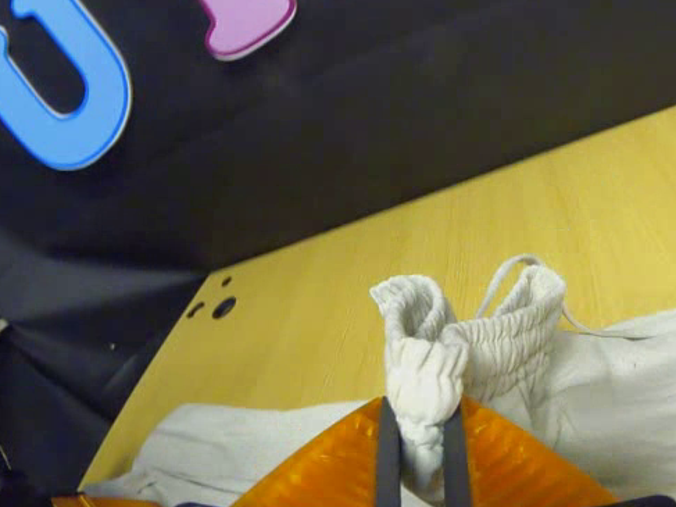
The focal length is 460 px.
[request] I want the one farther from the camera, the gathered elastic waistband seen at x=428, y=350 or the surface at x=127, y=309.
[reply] surface at x=127, y=309
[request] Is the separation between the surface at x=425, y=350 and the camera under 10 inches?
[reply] Yes
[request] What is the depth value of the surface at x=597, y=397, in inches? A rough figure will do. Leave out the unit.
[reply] 9
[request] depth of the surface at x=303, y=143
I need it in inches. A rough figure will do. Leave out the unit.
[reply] 22
